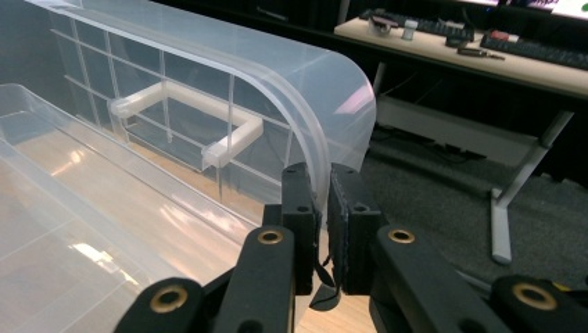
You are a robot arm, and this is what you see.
the surface at (541, 120) depth from viewpoint - 1.50 m
camera range to the surface at (437, 115) - 1.46 m
viewer distance to the surface at (445, 215) - 1.45 m
straight-line distance the surface at (29, 192) to the surface at (437, 115) - 1.54 m
